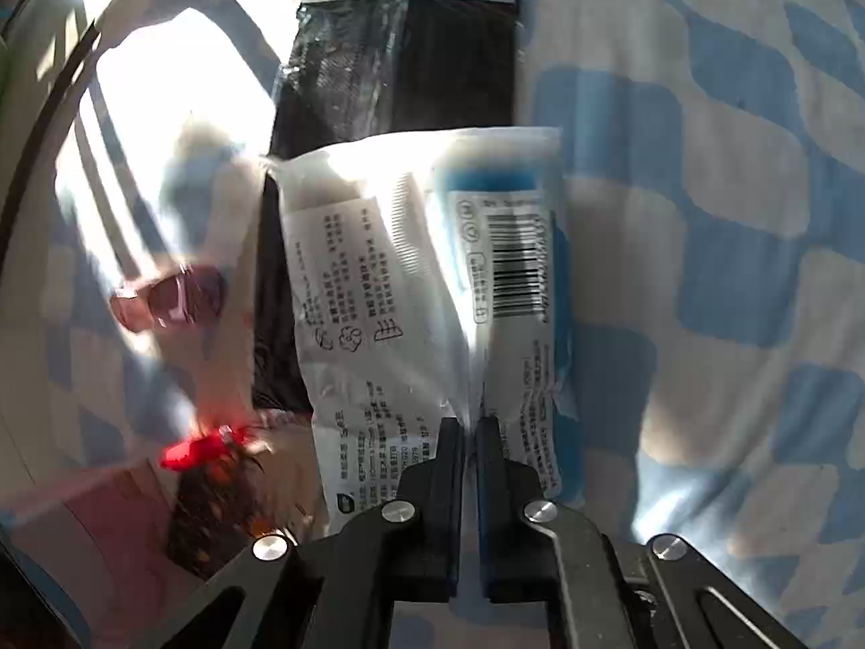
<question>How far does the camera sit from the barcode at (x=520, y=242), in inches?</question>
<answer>About 4.5 inches.</answer>
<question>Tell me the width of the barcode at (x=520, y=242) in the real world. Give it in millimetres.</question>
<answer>About 15 millimetres.</answer>
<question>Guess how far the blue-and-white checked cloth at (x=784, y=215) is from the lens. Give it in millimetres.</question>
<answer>About 125 millimetres.</answer>
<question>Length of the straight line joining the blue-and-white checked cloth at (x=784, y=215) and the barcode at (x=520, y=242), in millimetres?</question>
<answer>About 113 millimetres.</answer>
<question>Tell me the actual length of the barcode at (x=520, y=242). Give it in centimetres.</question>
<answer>About 2.9 centimetres.</answer>
